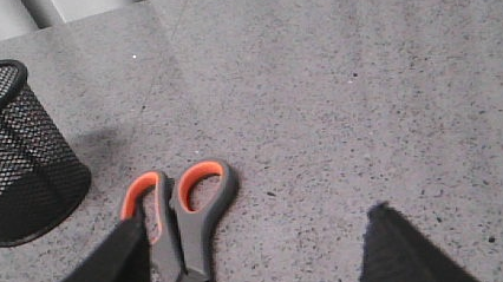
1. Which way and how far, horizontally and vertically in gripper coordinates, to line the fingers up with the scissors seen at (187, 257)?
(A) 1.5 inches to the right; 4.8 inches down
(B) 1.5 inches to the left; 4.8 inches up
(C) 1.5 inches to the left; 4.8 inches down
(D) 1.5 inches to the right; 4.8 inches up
C
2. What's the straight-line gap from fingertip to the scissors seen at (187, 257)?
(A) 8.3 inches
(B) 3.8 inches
A
